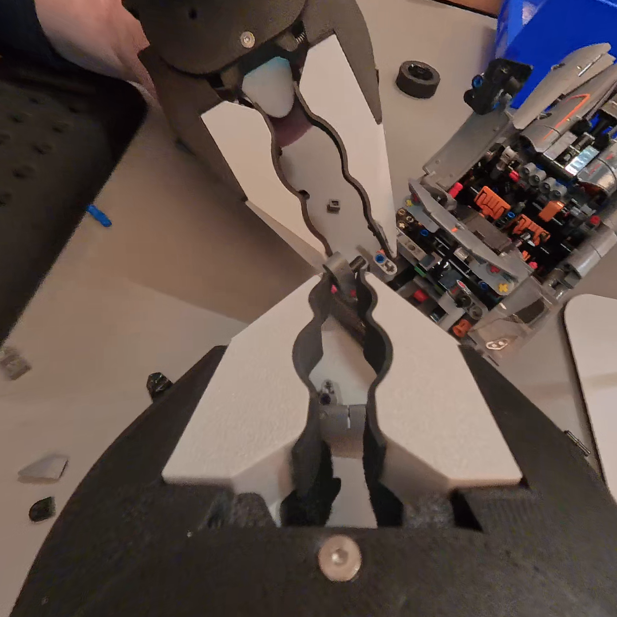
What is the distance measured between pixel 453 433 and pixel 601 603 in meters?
0.030

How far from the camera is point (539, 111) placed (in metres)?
0.235

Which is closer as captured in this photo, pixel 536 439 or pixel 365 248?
pixel 536 439

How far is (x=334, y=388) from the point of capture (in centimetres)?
19.2

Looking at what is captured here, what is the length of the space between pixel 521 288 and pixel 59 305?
25.1cm

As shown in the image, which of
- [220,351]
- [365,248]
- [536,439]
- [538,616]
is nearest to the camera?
[538,616]

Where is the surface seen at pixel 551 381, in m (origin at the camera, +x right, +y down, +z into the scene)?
(0.156, 0.047, 0.213)

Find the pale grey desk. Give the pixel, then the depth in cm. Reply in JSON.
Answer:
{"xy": [139, 327], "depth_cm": 20.6}

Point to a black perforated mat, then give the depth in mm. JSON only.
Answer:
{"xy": [5, 198], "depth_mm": 214}

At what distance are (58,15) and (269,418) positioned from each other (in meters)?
0.303

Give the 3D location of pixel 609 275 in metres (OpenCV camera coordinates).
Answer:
(0.242, -0.027, 0.263)

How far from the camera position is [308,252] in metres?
0.185

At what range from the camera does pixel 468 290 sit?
181 mm

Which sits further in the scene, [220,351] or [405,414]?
[220,351]

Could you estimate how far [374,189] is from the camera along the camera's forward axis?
0.561ft

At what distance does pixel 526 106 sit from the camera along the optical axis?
24.0 cm

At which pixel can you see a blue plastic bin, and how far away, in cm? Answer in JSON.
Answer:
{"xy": [600, 9], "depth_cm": 27.5}

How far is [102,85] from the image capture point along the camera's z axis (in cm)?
28.0

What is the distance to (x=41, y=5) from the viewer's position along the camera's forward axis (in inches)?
9.55

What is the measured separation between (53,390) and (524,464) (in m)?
0.204

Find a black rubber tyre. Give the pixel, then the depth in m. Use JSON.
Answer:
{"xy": [418, 78], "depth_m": 0.364}
